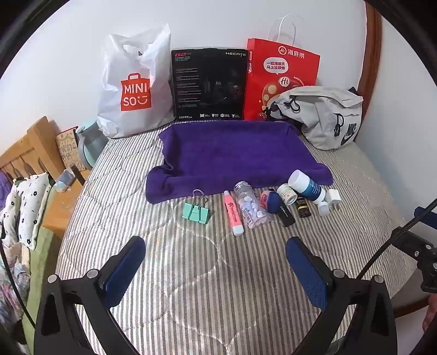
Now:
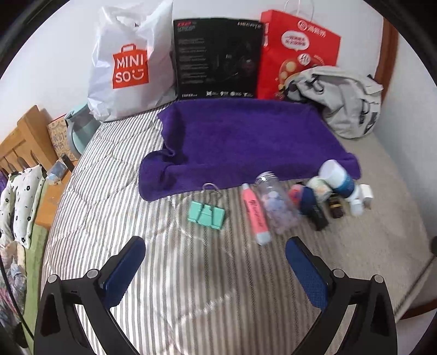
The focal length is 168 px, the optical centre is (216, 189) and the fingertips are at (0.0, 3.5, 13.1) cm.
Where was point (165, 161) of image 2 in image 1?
[165, 174]
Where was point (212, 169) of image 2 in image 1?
[201, 180]
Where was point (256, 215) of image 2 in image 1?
[233, 214]
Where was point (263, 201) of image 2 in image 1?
[239, 204]
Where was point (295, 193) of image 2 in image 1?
[265, 197]
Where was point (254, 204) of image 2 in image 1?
[232, 206]
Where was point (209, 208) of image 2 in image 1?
[198, 208]
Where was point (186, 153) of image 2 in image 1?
[182, 167]
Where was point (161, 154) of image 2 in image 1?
[162, 169]
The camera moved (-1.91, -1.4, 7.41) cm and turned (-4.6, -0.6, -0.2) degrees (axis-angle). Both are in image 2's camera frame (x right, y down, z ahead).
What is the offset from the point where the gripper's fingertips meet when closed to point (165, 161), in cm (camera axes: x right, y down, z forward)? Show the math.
Same point in image 1: (165, 174)
Lens distortion: small
Without the rotation = (165, 174) rotated by (4.6, 0.6, 0.2) degrees = (166, 160)
Parallax in x = 166 - 165 = 1 px, too small to triangulate
Estimated depth ≈ 21.8 cm
Right of the camera ≈ -6.9 cm
Down from the camera ≈ -3.7 cm
From the fingertips = (right, down, depth) - fingertips = (-6.9, -3.7, 21.8) - (0.0, 3.5, 13.1) = (-6.9, -7.2, 8.7) cm
Between the fingers? no
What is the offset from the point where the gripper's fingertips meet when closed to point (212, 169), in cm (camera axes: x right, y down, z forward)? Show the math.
Same point in image 1: (201, 180)
Lens distortion: small
Without the rotation = (201, 180) rotated by (4.6, 0.6, 0.2) degrees = (203, 166)
Parallax in x = 203 - 212 = -9 px, too small to triangulate
Estimated depth ≈ 21.4 cm
Right of the camera = (x - centre x) × depth / focal length = (212 - 216) × 21.4 / 168 = -0.5 cm
Down from the camera = (y - centre y) × depth / focal length = (169 - 189) × 21.4 / 168 = -2.5 cm
From the fingertips = (right, down, depth) - fingertips = (-0.5, -2.5, 21.4) - (0.0, 3.5, 13.1) = (-0.5, -6.0, 8.3) cm
Between the fingers? no
